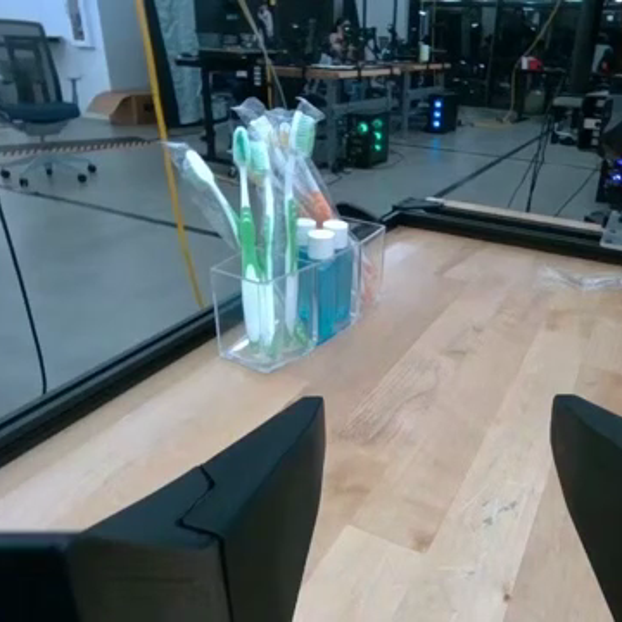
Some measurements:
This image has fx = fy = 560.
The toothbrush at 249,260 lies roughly 14.6 inches from the fingertips.
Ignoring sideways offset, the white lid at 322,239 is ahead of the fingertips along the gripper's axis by 14.1 inches.
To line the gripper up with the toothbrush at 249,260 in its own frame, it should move 4.7 inches left and 2.2 inches down.
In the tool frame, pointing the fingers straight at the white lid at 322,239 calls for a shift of 2.4 inches left and 1.6 inches down.
